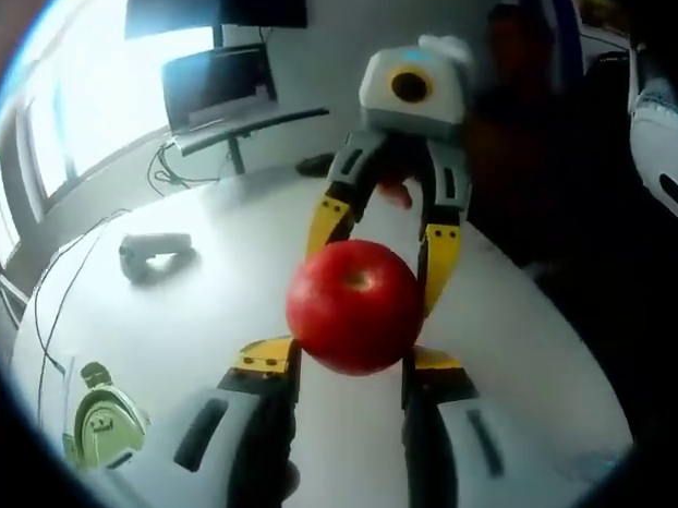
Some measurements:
Tell me the distance from the camera to the spot at (450,101). [inches] Number only.
4.5
Tell me the distance from the camera to the spot at (422,357). [inches] Number only.
3.6
Tell me the distance from the camera to the spot at (264,416). [inches] Number only.
2.1
